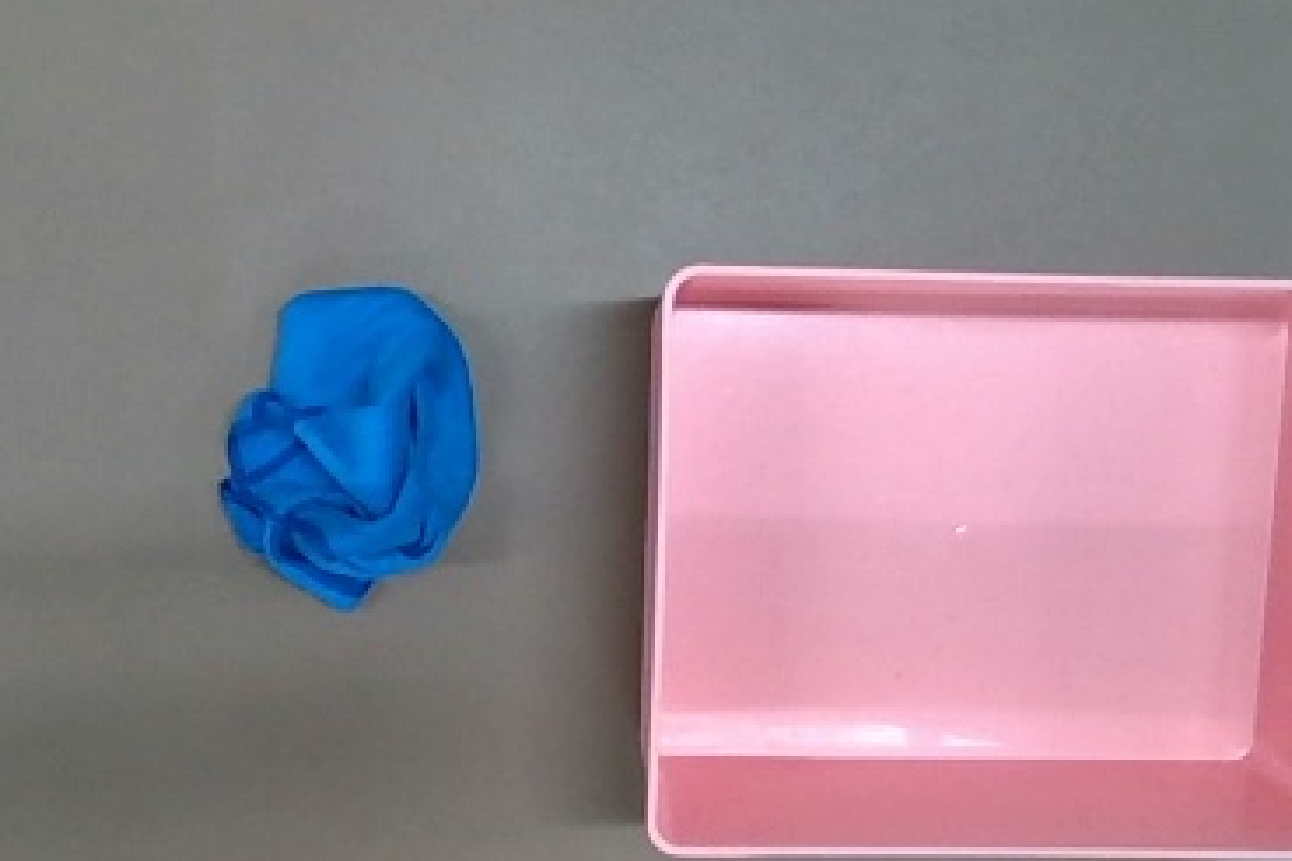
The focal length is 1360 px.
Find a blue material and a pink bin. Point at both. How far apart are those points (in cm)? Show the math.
Blue material: at (344, 488), depth: about 60.9 cm
Pink bin: at (1038, 561), depth: about 65.1 cm
Difference across the image: about 33.1 cm
Depth difference = 65.1 - 60.9 = 4.2 cm
Distance = sqrt(difference across the image^2 + depth difference^2) = sqrt(33.1^2 + 4.2^2) = 33.4 cm
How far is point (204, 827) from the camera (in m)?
0.668
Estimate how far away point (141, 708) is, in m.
0.660
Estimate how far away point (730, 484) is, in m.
0.646
